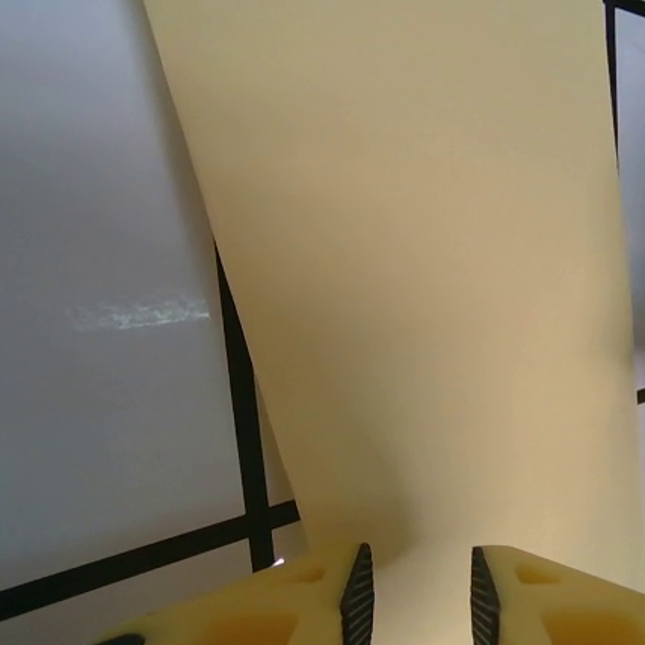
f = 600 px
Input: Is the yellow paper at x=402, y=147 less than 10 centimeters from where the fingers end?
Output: Yes
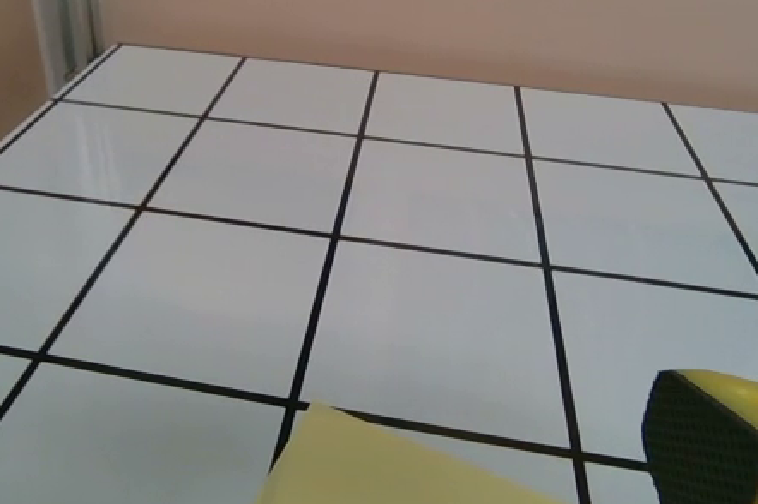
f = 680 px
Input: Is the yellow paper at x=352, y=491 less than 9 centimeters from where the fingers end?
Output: No
